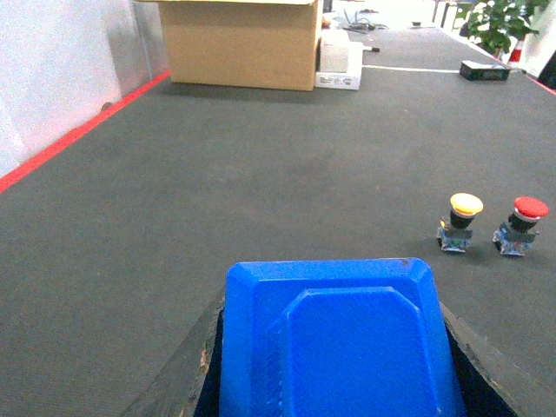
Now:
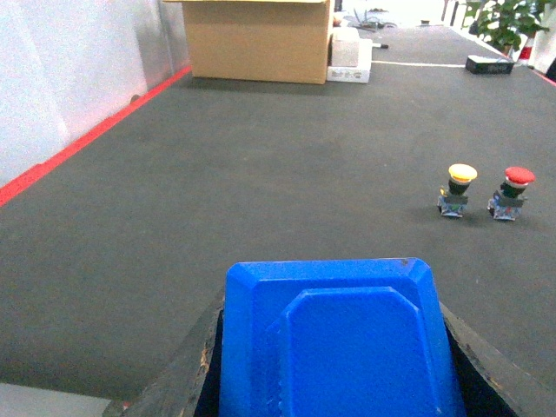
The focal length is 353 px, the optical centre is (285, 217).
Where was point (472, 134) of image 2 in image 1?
[470, 149]
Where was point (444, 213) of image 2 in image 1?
[444, 248]
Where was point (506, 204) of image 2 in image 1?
[515, 239]
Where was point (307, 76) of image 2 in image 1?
[293, 83]
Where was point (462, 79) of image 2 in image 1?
[457, 86]
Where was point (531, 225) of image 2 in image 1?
[543, 262]
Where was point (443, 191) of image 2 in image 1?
[444, 223]
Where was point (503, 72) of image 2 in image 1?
[499, 79]
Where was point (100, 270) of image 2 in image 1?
[38, 327]
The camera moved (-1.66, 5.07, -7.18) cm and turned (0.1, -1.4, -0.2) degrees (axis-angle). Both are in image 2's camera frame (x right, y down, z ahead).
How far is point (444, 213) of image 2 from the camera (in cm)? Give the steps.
In image 1: (444, 248)
Lens distortion: small
Corrected for the turn = (444, 248) rotated by (-0.1, 1.4, 0.2) degrees = (454, 250)
Shift in y = 250 − 213 = 37 px
Pixels from centre = 250 − 217 = 33 px
Depth = (focal length × move down − pixels from centre × move ahead) / shift = (353 × 5.07 − 33 × (-7.18)) / 37 = (1789.71 − (-236.94)) / 37 = 2026.65 / 37 = 54.8 cm
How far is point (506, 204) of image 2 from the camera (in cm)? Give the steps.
In image 1: (515, 239)
Lens distortion: small
Corrected for the turn = (515, 239) rotated by (-0.1, 1.4, 0.2) degrees = (527, 241)
Shift in y = 241 − 204 = 37 px
Pixels from centre = 241 − 217 = 24 px
Depth = (focal length × move down − pixels from centre × move ahead) / shift = (353 × 5.07 − 24 × (-7.18)) / 37 = (1789.71 − (-172.32)) / 37 = 1962.03 / 37 = 53.0 cm
